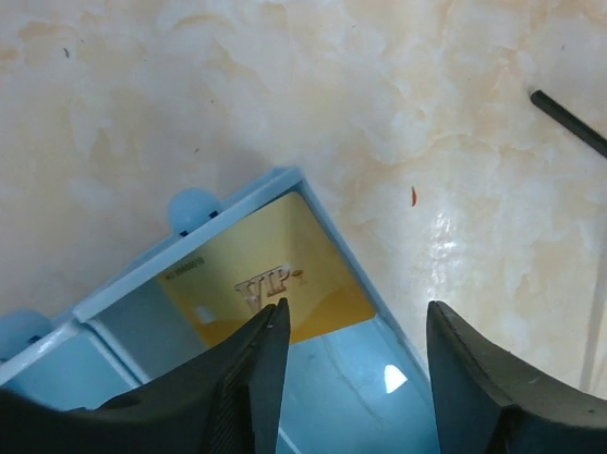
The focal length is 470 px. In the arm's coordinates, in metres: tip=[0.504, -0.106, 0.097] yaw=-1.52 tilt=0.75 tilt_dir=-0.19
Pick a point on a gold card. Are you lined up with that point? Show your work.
Gold card: at (218, 296)
Spot straight below the gripper: (346, 301)
Error right in the image ≈ -0.045 m
Error up in the image ≈ -0.004 m
Image right, in the arm's axes = (cos(yaw), sin(yaw)) = (cos(-1.52), sin(-1.52)) = (0.051, -0.999)
Image up, in the arm's axes = (-sin(yaw), cos(yaw)) = (0.999, 0.051)
Move = error right × image right + error up × image up = -0.045 × (0.051, -0.999) + (-0.004) × (0.999, 0.051) = (-0.006, 0.045) m
Target = tip + move = (0.504, -0.106) + (-0.006, 0.045) = (0.498, -0.061) m
Distance to move = √((-0.006)² + 0.045²) = 0.045 m
Lined up (within 0.02 m)? 0.045 ≥ 0.02, so no
